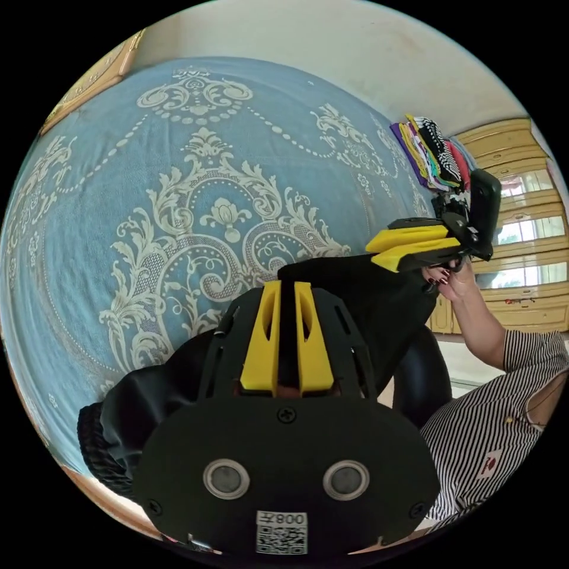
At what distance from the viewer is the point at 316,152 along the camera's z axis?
26.9cm

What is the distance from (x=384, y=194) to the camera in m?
0.370

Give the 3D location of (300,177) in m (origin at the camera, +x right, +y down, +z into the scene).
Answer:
(0.026, -0.190, 0.247)

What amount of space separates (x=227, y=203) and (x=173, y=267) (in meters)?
0.105

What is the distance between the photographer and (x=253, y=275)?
204 mm

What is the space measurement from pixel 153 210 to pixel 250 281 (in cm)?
15.3

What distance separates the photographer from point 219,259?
186mm

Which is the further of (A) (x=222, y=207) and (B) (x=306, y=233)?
(B) (x=306, y=233)

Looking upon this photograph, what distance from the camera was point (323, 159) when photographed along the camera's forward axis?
27.5 cm

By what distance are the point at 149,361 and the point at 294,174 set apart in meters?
0.338

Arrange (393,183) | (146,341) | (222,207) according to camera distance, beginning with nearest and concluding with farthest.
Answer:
(146,341) < (222,207) < (393,183)

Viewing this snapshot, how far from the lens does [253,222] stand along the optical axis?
0.681 feet

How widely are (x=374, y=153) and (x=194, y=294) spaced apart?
0.632 m

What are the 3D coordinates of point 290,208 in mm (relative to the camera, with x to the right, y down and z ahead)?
(8, -122, 234)

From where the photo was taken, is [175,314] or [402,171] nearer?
[175,314]

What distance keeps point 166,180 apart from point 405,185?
74.1 centimetres

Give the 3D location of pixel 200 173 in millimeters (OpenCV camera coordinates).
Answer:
(-115, -155, 176)

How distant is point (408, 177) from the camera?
0.502 m

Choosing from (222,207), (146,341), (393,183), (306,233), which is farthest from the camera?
(393,183)

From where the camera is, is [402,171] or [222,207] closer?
[222,207]

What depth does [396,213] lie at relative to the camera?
38.9 cm

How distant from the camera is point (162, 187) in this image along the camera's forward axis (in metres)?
0.153

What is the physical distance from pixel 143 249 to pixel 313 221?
0.241 metres
